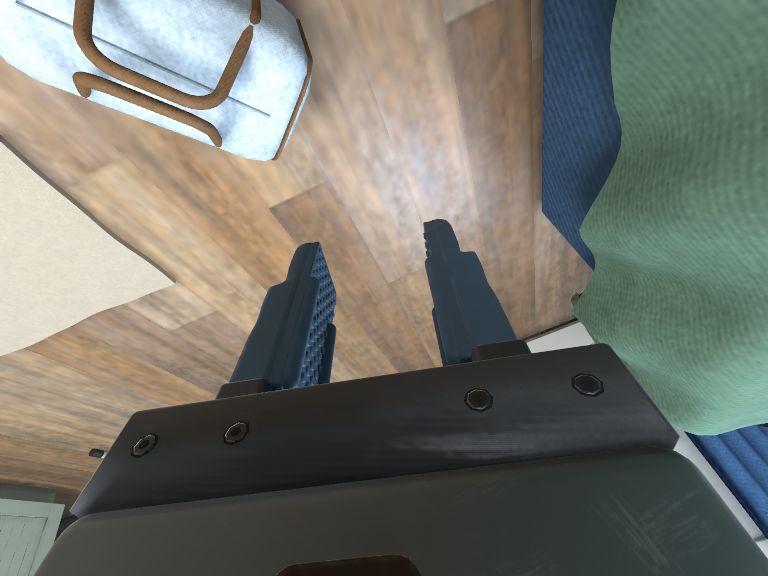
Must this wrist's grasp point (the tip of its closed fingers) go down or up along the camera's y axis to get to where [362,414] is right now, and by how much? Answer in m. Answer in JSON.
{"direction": "down", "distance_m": 0.034}

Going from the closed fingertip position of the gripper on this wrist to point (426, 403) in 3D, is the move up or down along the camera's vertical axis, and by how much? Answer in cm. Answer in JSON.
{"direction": "down", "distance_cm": 3.2}

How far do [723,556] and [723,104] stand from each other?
427 mm

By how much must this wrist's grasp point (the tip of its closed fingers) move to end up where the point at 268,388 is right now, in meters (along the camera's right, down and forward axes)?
(-0.025, 0.036, -0.068)

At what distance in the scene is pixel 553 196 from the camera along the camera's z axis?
85.2 centimetres

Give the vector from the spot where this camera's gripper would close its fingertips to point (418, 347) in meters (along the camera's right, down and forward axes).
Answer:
(0.139, 0.246, 1.245)

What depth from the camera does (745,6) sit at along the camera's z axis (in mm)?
261

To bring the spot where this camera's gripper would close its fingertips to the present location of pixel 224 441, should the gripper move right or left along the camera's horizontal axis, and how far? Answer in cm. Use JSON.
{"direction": "left", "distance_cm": 2.5}

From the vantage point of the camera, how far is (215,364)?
1.164 meters

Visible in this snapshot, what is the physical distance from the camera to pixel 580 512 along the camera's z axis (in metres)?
0.044

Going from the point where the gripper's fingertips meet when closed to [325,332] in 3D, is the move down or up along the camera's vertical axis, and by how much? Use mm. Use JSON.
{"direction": "down", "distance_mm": 28}

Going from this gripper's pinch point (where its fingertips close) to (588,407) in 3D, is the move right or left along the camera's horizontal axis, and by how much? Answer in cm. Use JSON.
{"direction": "right", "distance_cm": 3.5}

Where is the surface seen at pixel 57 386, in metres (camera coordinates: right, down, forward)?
(-0.973, 0.294, 1.058)

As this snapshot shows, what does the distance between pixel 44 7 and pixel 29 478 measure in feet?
6.204

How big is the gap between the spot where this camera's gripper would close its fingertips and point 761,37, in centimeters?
35.7

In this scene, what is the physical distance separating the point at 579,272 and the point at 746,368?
90.3 centimetres

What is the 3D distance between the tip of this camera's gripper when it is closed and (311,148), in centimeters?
63.2

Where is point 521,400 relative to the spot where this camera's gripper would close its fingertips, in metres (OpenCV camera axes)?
(0.026, 0.031, -0.095)

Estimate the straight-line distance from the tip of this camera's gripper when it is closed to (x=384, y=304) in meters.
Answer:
0.991

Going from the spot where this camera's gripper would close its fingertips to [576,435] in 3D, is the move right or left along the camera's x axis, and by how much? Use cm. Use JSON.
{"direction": "right", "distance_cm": 3.1}
